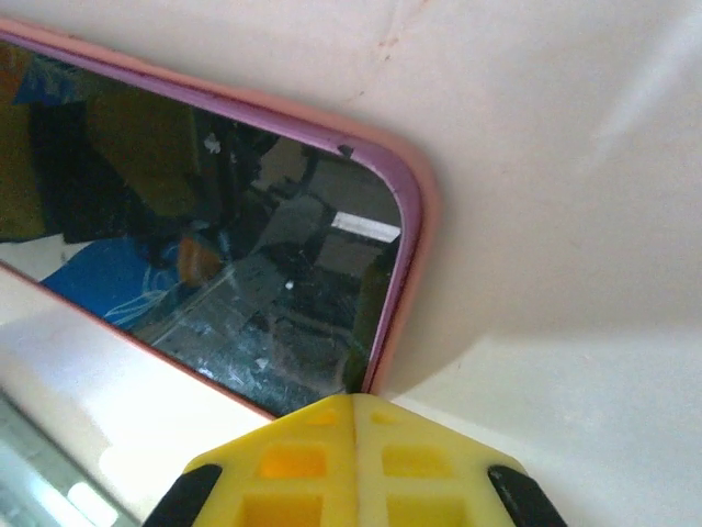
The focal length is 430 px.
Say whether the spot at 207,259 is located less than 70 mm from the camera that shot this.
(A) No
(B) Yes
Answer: (A)
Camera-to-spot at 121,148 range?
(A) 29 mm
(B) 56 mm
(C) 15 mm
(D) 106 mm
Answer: (D)
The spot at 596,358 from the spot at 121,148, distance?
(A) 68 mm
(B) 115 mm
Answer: (B)
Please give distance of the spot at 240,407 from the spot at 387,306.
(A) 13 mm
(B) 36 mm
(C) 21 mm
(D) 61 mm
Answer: (D)
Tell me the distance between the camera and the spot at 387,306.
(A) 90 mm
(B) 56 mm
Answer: (A)
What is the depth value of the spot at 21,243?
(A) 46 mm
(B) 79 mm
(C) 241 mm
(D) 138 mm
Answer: (D)
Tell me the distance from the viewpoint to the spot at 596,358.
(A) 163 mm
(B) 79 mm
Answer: (B)
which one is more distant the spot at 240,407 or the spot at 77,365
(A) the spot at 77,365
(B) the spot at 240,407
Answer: (A)
